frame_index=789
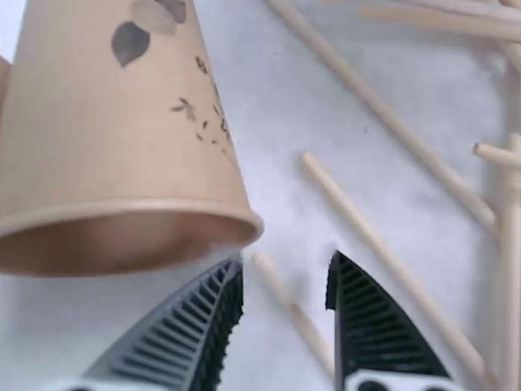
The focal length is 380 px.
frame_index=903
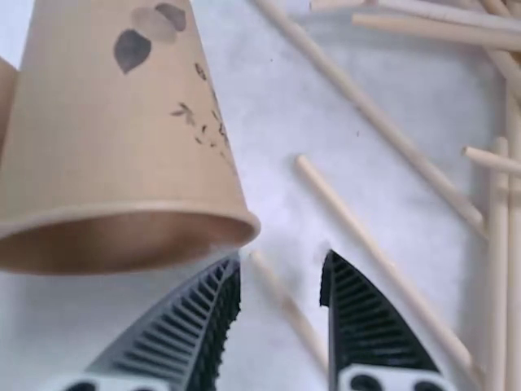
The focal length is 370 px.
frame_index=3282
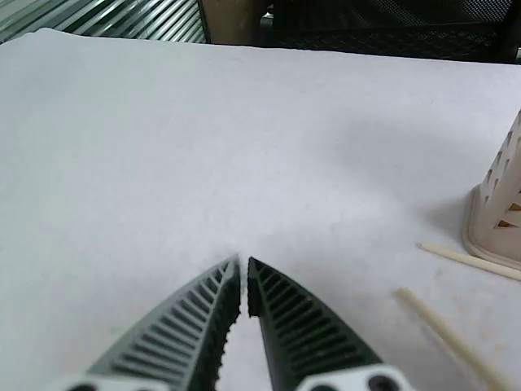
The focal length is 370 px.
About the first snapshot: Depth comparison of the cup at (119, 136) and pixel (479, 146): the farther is pixel (479, 146).
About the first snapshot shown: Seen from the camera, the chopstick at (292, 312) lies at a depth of 14 cm.
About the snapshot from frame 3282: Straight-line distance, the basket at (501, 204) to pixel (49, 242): 30 cm.
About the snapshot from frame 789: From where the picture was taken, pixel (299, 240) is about 14 cm away.
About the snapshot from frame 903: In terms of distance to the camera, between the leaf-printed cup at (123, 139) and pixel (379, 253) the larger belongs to pixel (379, 253).
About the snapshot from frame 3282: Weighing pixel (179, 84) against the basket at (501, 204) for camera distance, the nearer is the basket at (501, 204).
